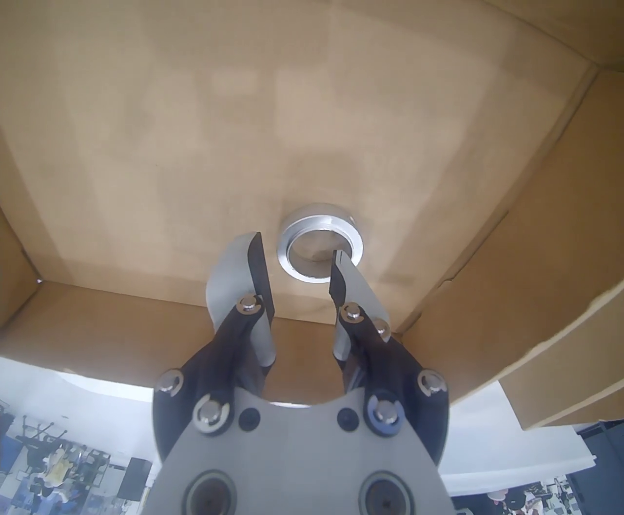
Operator: Give me the depth of point column 315, row 14. Answer in m. Roughly is fine. Reply in plain English.
Robot: It's roughly 0.08 metres from the lens.
Operator: Depth of point column 346, row 107 from the viewer in m? Roughly is fine. Reply in plain English.
Robot: Looks like 0.10 metres.
Operator: At what distance from the camera does point column 77, row 46 appear in m? Roughly is fine. Reply in plain English.
Robot: Depth: 0.09 metres.
Operator: Say the depth of point column 140, row 316. Answer in m. Roughly is fine. Reply in plain English.
Robot: I'd say 0.17 metres.
Operator: How far apart, point to point, are point column 454, row 148 and point column 315, row 14 in m? Roughly is fine. Reply in plain English.
Robot: Just about 0.08 metres.
Operator: Need depth of point column 454, row 148 from the camera. Answer in m. Roughly is fine. Reply in plain English.
Robot: It's about 0.11 metres away.
Operator: Quick one: depth of point column 285, row 66 in m? Roughly is fine. Reply in plain English.
Robot: It's roughly 0.09 metres from the lens.
